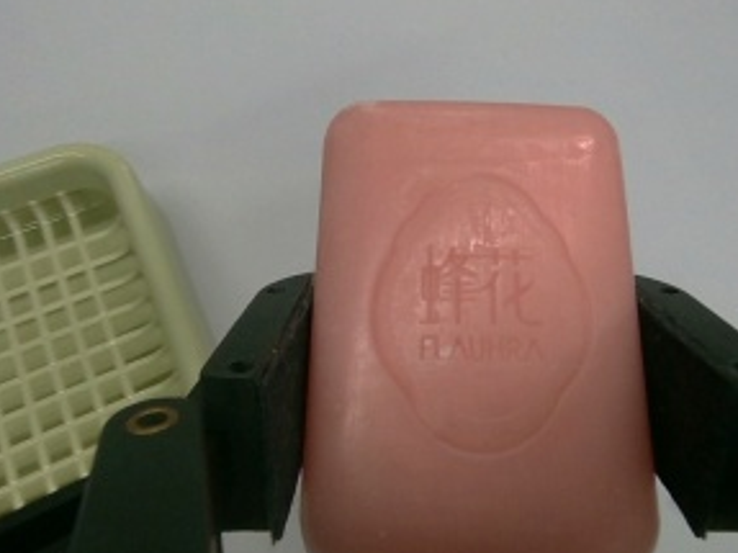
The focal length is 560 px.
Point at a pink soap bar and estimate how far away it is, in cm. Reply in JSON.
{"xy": [479, 453], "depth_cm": 7.8}
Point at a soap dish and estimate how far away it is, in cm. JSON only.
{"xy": [32, 327], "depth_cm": 17.0}
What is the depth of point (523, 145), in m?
0.090
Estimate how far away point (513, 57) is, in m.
0.254
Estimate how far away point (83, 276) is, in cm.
17.8
